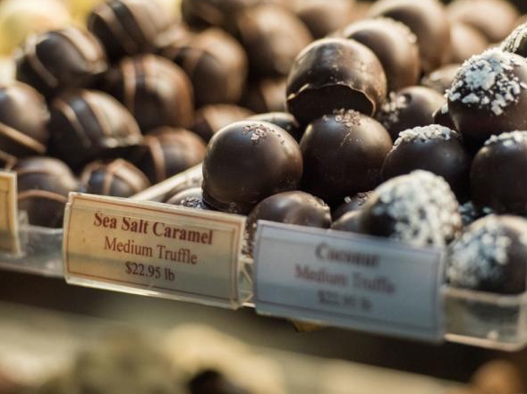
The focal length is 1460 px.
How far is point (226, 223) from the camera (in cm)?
46.2
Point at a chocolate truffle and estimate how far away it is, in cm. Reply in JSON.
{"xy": [497, 96], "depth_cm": 45.6}
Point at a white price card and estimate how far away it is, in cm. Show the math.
Location: (347, 280)
Endpoints: (254, 261), (440, 300)
Size in pixels = √((440 − 254)² + (300 − 261)²) = 190 px
True size ≈ 5.7 cm
Distance from the camera = focal length × true size / size in pixels = 1460 × 5.7 / 190 = 43.8 cm
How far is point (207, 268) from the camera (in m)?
0.47
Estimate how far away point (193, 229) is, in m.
0.47
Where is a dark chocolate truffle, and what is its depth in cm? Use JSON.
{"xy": [522, 174], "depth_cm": 44.0}
